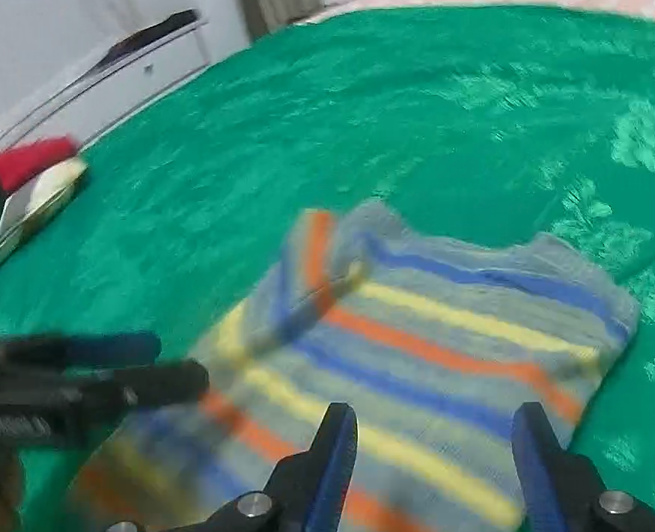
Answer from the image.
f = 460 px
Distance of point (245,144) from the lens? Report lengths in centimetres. 51.0
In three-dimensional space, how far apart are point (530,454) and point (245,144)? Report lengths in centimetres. 47.6
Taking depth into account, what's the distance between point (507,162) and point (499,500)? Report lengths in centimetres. 26.5
